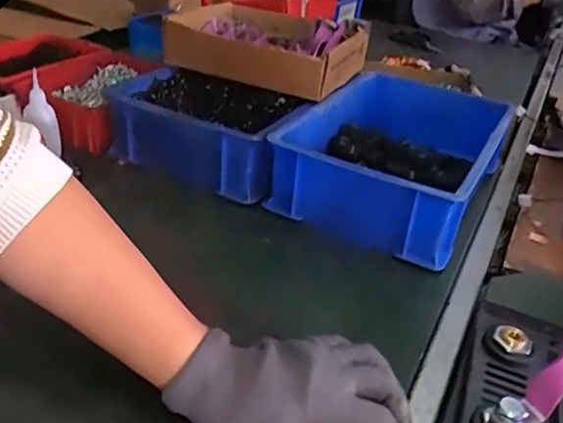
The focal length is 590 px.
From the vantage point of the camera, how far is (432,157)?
2.241 ft

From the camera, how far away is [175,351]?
374 mm

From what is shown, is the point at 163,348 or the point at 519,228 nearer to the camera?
the point at 163,348

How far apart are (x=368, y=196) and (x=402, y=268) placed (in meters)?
0.076

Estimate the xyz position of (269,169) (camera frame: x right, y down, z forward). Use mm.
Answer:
(-12, -43, 592)

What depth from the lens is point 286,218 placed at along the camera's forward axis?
1.960 ft

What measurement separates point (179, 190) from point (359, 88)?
27.1cm

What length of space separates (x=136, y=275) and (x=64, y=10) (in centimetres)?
87.3

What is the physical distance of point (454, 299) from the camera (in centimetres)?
52.3

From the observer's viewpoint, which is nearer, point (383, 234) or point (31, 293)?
point (31, 293)

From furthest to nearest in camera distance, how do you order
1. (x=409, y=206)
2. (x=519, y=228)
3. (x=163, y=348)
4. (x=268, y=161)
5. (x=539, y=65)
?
(x=539, y=65), (x=519, y=228), (x=268, y=161), (x=409, y=206), (x=163, y=348)

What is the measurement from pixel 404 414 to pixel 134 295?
7.40 inches

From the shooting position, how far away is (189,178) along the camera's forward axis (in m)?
0.637

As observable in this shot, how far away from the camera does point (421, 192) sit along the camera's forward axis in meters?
0.504

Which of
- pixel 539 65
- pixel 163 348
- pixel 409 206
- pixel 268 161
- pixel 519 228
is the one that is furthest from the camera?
pixel 539 65

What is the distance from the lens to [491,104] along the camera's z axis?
729 millimetres

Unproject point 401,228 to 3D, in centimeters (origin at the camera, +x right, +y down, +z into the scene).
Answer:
(10.9, 1.5, 53.4)

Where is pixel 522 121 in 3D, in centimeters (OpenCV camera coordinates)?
(35.1, -13.1, 85.1)

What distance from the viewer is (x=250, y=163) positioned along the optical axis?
59.3cm

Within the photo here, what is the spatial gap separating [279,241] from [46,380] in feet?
0.861

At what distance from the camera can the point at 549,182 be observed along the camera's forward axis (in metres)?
0.794

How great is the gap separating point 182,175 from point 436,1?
1.194 m

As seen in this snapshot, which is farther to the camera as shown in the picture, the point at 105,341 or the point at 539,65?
the point at 539,65
